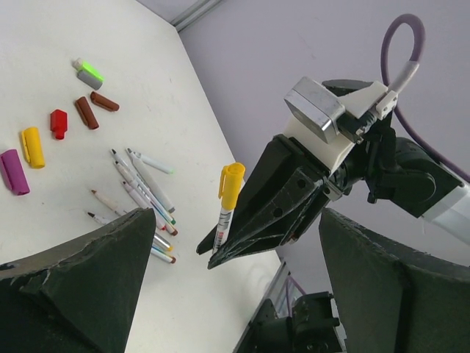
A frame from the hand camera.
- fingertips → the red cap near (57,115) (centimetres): 27.1
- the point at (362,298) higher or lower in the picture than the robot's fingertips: lower
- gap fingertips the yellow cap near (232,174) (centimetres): 4.4
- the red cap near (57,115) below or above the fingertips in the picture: above
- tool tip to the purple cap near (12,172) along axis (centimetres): 8.1
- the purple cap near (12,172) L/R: left
